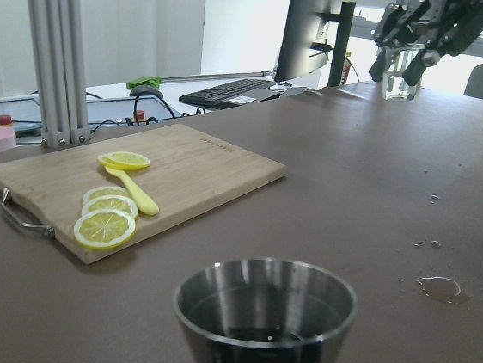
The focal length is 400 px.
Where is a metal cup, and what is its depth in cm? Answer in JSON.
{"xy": [265, 322], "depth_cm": 11.9}
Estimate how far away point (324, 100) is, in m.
1.058
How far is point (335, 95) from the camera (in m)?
1.122
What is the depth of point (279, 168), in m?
0.585
